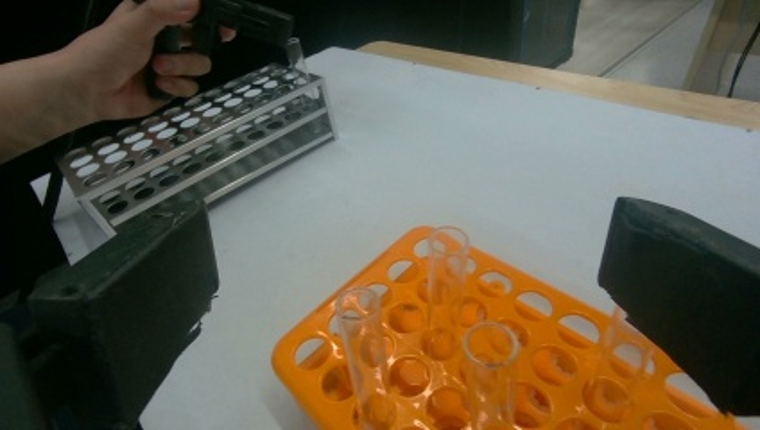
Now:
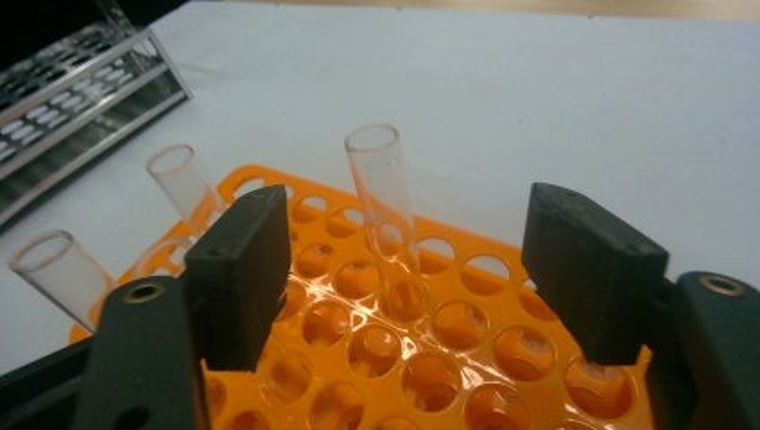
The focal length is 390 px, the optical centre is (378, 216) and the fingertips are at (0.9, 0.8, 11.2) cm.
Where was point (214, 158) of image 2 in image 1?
[361, 202]
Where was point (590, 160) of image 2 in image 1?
out of view
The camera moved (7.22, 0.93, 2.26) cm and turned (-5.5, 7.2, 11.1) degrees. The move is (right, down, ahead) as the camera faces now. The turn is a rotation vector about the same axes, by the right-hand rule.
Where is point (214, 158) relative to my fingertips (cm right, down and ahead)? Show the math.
Match in image 1: (361, 202)
Lens distortion: small
Without the rotation = (361, 202) rotated by (5.5, -7.2, -11.1) degrees = (305, 172)
Disparity in x = 305 − 214 = 91 px
Pixels from centre = 305 − 378 = -73 px
Depth = (focal length × move right − pixels from centre × move ahead) ÷ disparity = (390 × 7.22 − (-73) × 2.26) ÷ 91 = (2815.8 − (-164.98)) ÷ 91 = 2980.78 ÷ 91 = 32.8 cm
Right of the camera = (x − centre x) × depth ÷ focal length = (214 − 378) × 32.8 ÷ 390 = -13.8 cm
Down from the camera = (y − centre y) × depth ÷ focal length = (158 − 216) × 32.8 ÷ 390 = -4.9 cm
From the fingertips = (right, down, depth) − fingertips = (-13.8, -4.9, 32.8) − (0.9, 0.8, 11.2) = (-14.7, -5.7, 21.6) cm
Between the fingers? no
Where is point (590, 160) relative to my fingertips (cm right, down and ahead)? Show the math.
Match in image 1: out of view, so can't triangulate
Estimated depth ≈ 23.6 cm
Right of the camera = (x − centre x) × depth ÷ focal length = (590 − 378) × 23.6 ÷ 390 = 12.8 cm
Down from the camera = (y − centre y) × depth ÷ focal length = (160 − 216) × 23.6 ÷ 390 = -3.4 cm
From the fingertips = (right, down, depth) − fingertips = (12.8, -3.4, 23.6) − (0.9, 0.8, 11.2) = (11.9, -4.2, 12.4) cm
Between the fingers? no
